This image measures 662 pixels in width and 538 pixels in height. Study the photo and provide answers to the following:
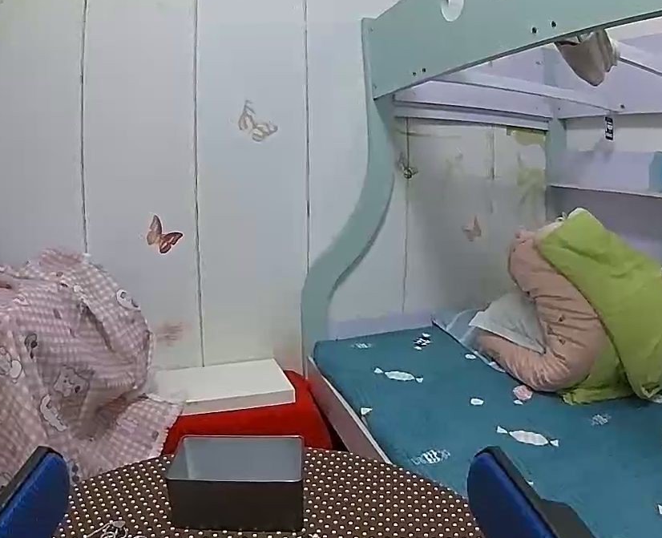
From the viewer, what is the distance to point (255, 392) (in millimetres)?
1544

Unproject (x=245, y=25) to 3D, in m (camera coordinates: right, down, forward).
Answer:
(-0.282, -0.887, 1.618)

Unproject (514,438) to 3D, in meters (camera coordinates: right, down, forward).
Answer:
(0.484, 0.424, 1.165)

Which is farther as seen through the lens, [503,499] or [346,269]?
[346,269]

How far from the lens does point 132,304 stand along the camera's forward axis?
4.622 feet

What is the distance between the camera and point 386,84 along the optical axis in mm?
1640

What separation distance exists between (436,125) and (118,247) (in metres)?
1.292

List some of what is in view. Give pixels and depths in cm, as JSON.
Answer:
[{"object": "grey box", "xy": [236, 496], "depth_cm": 45.8}]

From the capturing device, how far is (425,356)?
173.5cm

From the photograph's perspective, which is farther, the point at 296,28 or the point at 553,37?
the point at 296,28

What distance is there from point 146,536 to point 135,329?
1031 millimetres

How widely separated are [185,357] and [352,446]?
2.383ft

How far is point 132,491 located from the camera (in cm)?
52.4

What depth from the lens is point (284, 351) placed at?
6.116 ft

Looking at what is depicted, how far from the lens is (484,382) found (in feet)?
4.979

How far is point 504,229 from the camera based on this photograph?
6.785 feet

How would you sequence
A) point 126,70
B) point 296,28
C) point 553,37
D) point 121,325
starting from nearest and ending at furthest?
1. point 553,37
2. point 121,325
3. point 126,70
4. point 296,28

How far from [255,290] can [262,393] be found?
408 mm
